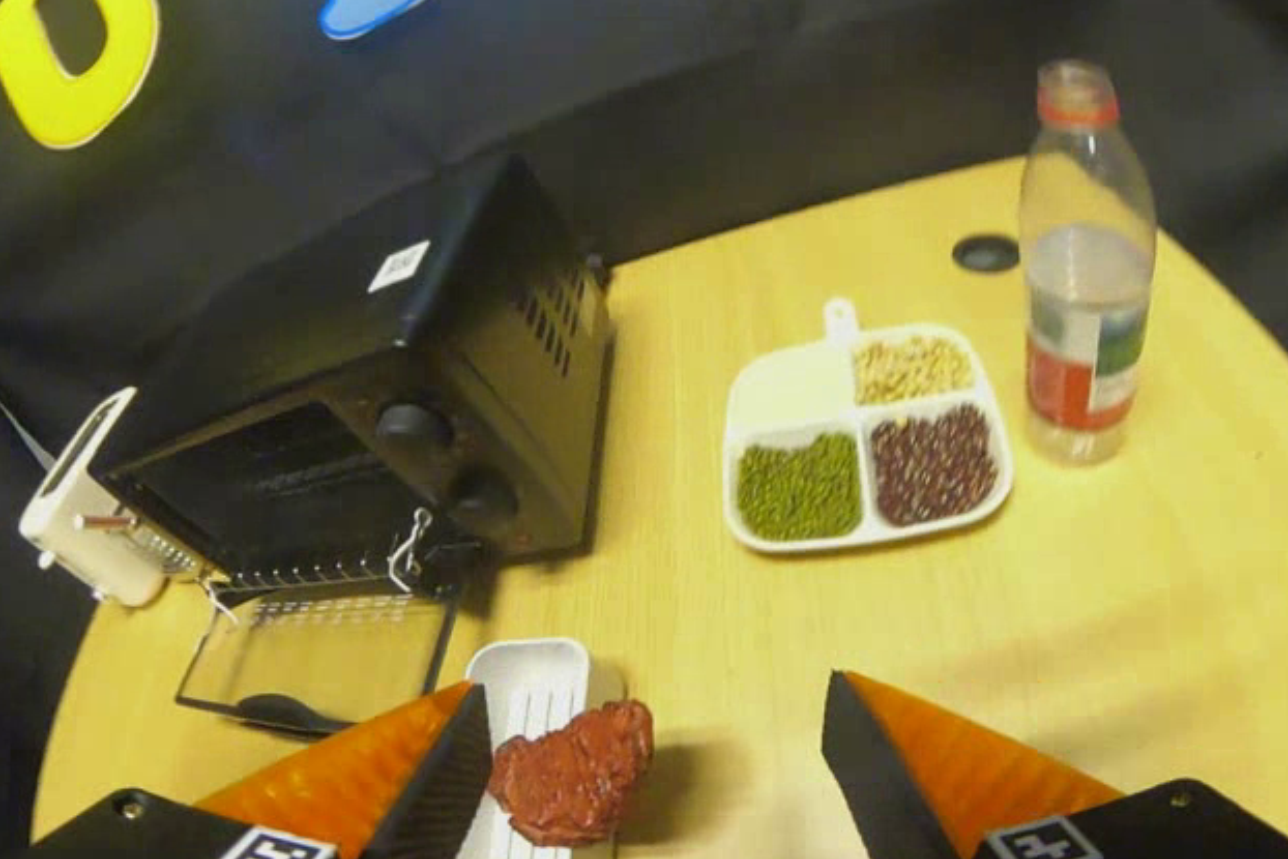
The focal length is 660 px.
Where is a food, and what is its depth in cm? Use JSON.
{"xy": [800, 481], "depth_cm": 35.2}
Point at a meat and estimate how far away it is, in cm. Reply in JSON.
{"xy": [570, 771], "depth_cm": 21.8}
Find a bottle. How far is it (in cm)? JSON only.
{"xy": [1086, 201], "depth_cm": 19.1}
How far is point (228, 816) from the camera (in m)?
0.072
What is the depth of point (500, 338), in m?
0.349
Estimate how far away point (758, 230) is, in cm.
57.1
